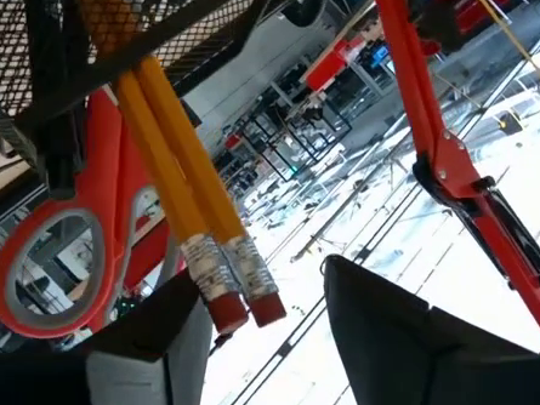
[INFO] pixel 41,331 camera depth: 128 millimetres
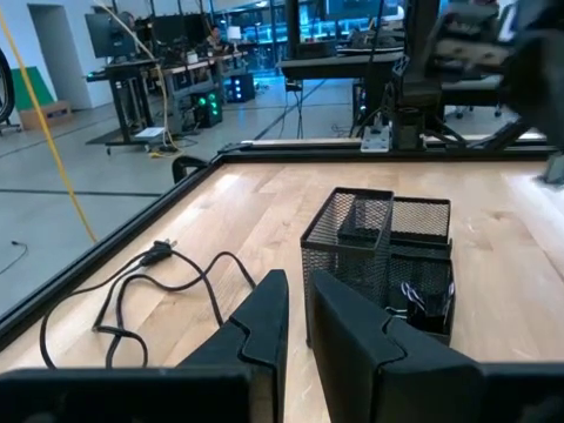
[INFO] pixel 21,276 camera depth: 1948 millimetres
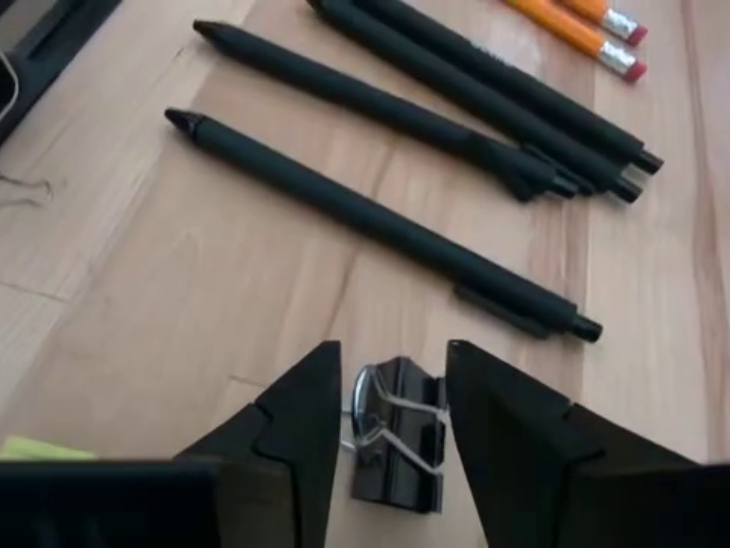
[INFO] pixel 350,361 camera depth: 131 millimetres
